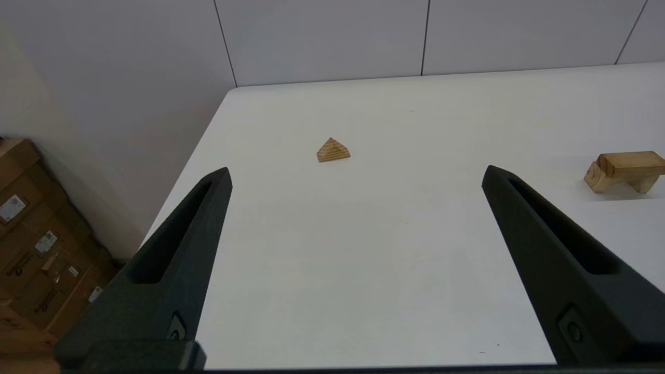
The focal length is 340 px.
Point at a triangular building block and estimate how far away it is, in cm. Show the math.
Position in the image: (333, 150)
Opposite edges: (317, 151), (345, 146)
Apparent size = √((345 − 317)² + (151 − 146)²) = 28 px
Real size ≈ 4.2 cm
Depth = focal length × real size ÷ apparent size = 340 × 4.2 ÷ 28 = 51.0 cm
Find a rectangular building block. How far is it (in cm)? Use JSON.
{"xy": [630, 161], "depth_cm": 38.8}
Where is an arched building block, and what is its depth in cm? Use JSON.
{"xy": [597, 179], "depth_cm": 40.7}
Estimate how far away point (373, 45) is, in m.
0.672
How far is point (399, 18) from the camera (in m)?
0.636
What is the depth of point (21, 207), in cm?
87.9
